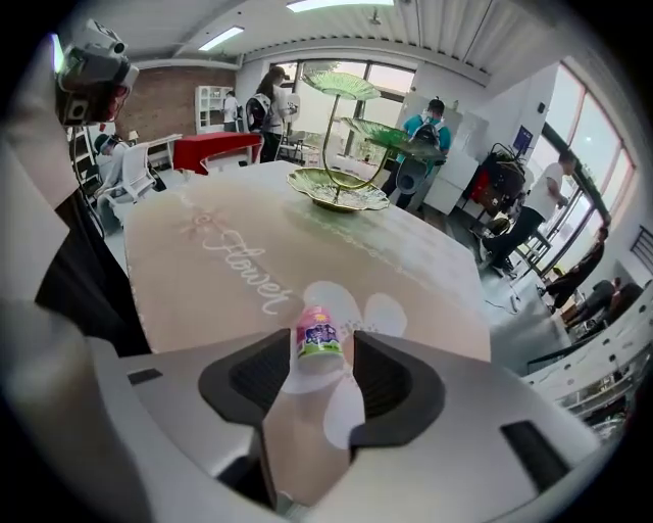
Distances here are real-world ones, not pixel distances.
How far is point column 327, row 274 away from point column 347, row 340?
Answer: roughly 91 millimetres
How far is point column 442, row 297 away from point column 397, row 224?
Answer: roughly 215 millimetres
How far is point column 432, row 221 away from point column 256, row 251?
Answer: roughly 2547 millimetres
